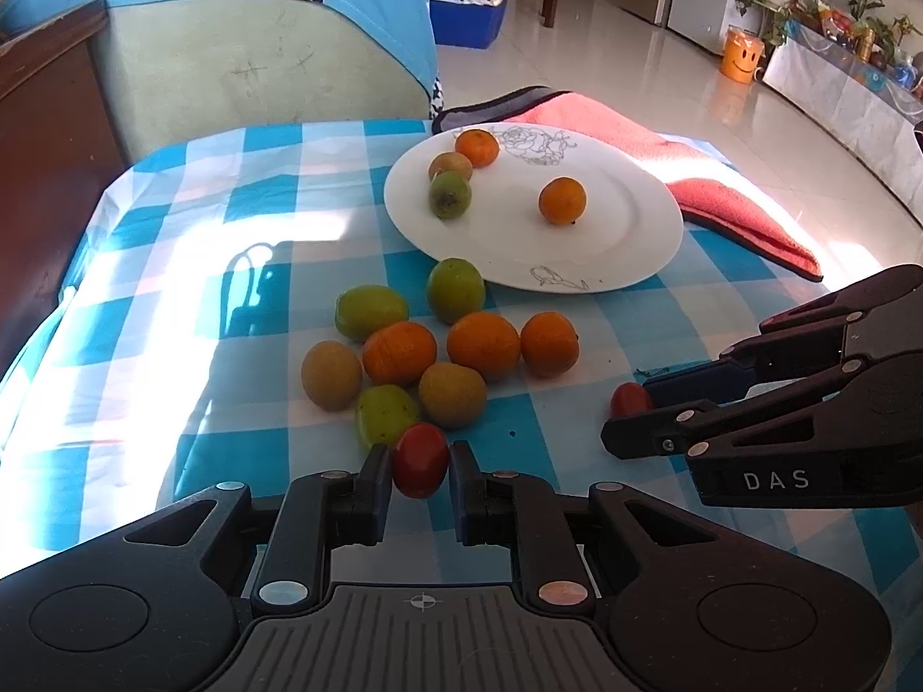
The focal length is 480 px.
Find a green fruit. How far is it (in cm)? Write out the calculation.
Location: (365, 308)
Endpoints: (335, 325), (398, 294)
Size in the image = sqrt((398 - 335)**2 + (325 - 294)**2) = 70 px
Real size ~ 3.4 cm
Distance from the camera = focal length * real size / size in the image = 480 * 3.4 / 70 = 23.3 cm
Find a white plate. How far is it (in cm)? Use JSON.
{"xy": [628, 233], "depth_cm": 28.6}
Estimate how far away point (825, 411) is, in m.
0.091
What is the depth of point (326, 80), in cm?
38.2
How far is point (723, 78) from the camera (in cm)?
169.0
